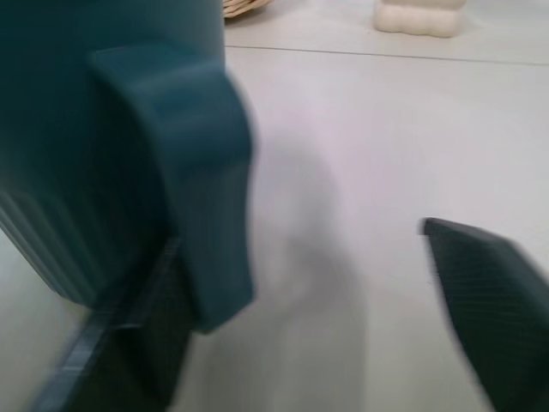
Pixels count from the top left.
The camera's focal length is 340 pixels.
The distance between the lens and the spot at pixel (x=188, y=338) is 0.071 m.
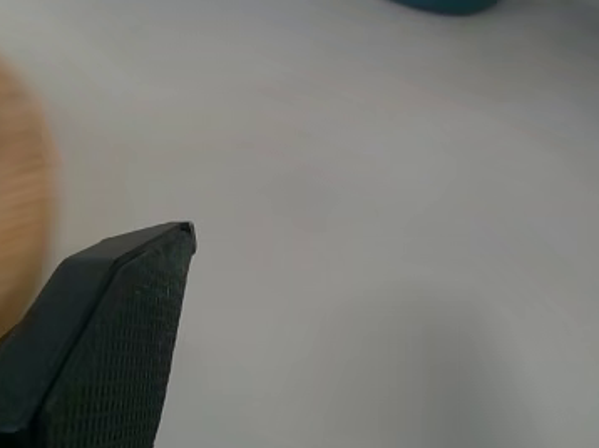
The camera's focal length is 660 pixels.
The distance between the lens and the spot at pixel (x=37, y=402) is 0.061 m.
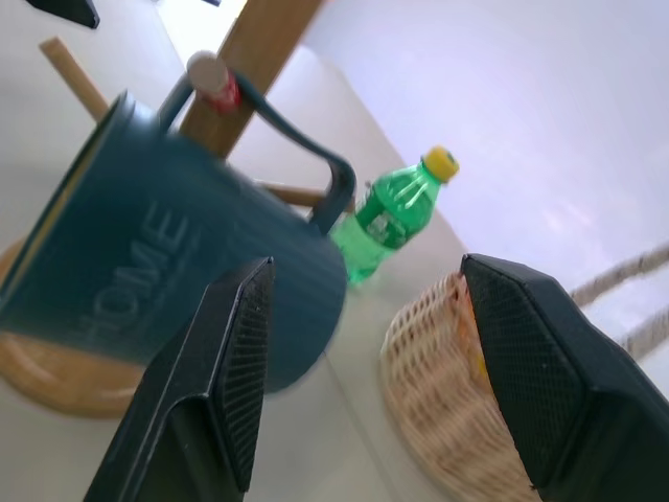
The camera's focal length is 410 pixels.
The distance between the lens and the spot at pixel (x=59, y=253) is 0.109 m.
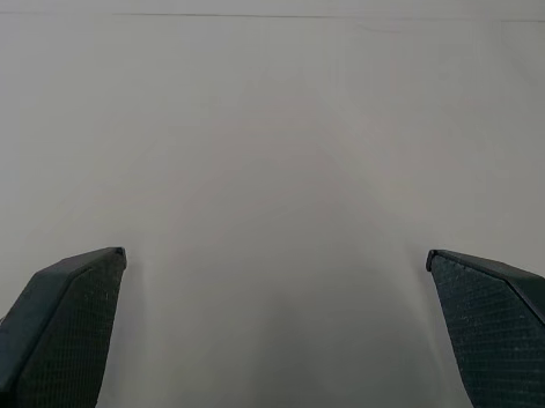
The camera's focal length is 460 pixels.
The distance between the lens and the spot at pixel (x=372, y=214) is 0.130 m.
